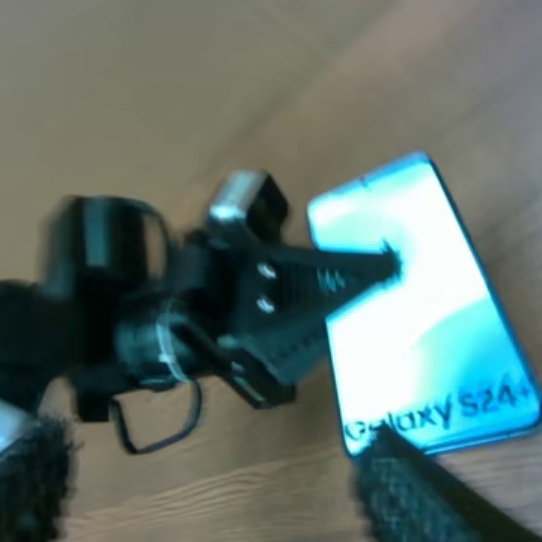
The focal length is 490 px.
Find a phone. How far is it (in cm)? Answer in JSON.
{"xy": [435, 381], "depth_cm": 19.5}
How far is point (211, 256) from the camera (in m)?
0.262
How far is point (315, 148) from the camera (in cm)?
52.5
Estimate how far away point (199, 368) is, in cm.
27.0
